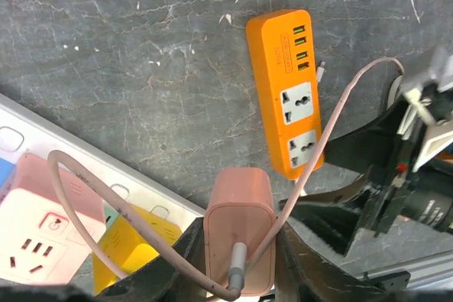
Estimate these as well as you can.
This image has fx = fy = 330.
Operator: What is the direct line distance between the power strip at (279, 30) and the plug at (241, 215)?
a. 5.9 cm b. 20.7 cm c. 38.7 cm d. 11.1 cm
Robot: b
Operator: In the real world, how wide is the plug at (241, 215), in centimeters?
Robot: 2.4 cm
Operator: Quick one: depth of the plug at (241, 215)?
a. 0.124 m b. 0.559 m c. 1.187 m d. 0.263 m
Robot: a
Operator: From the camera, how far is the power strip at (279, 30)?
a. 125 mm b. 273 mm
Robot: b
